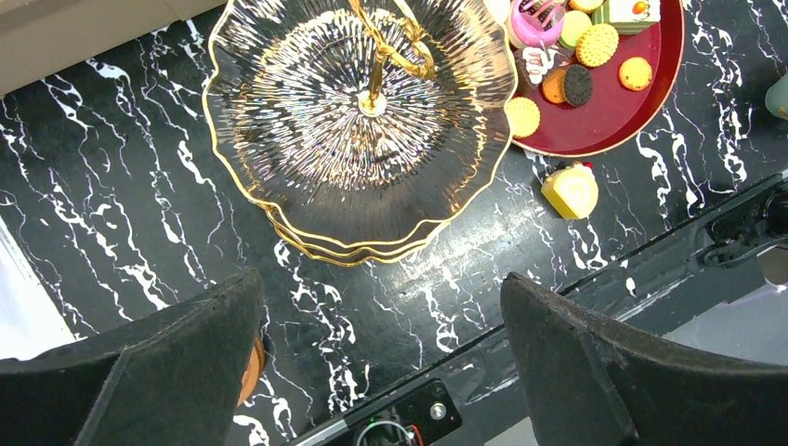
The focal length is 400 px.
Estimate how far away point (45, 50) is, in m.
0.379
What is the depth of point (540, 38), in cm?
45.8
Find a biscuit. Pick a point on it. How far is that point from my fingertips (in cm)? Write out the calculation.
Where the fingertips would meet: pixel (380, 274), depth ≈ 14.9 cm
Biscuit: pixel (636, 73), depth ≈ 50.1 cm
Ahead = object depth − fingertip depth = 50.1 − 14.9 = 35.2 cm
Right of the fingertips ≈ 31.7 cm
Down from the fingertips ≈ -21.1 cm
Total distance = √(ahead² + right² + down²) = √(35.2² + 31.7² + (-21.1)²) = 51.9 cm
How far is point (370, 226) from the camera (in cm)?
22.1
